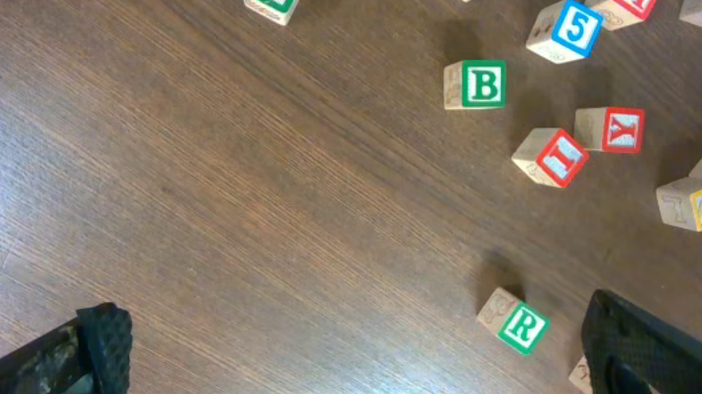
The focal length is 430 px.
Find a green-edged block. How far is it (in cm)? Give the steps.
Position in the image: (525, 326)
Opposite edges: (512, 347), (535, 311)
Apparent size = sqrt((535 - 512)^2 + (347 - 311)^2) = 43 px
True size: about 3.0 cm
Distance = focal length * true size / apparent size = 430 * 3.0 / 43 = 30.0 cm
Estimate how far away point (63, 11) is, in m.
0.27
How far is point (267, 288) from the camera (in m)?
0.30
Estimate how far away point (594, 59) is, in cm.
32.1
